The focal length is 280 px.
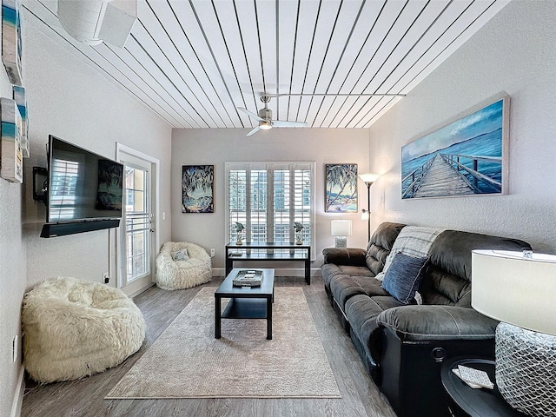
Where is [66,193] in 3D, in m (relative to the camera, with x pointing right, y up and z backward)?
(-1.68, 0.12, -2.25)

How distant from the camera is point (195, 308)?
11.4ft

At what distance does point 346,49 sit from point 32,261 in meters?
3.11

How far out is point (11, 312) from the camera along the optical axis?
1.72m

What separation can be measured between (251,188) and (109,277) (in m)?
2.59

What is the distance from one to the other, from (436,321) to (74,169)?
284 centimetres

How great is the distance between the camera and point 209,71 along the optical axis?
2.89 meters

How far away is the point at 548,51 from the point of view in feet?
5.39

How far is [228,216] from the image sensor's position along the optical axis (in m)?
5.07

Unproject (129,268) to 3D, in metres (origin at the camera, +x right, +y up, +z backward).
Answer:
(-2.03, -0.81, -3.87)

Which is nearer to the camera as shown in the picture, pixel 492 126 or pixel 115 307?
pixel 492 126

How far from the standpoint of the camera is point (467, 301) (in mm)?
1810

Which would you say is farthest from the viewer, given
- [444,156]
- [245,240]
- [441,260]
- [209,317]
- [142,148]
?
[245,240]

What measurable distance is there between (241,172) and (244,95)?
174cm

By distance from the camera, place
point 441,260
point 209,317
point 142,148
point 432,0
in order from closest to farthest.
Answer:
point 432,0 → point 441,260 → point 209,317 → point 142,148

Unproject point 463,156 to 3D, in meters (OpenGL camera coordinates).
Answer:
(1.57, 0.44, -2.40)

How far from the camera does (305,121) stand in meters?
4.57

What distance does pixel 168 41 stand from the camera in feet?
7.76

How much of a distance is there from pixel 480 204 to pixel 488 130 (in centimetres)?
57

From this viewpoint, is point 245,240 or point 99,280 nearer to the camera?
point 99,280

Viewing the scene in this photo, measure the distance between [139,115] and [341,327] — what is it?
3733 millimetres

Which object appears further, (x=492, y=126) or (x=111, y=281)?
(x=111, y=281)

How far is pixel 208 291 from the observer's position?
4.18 meters
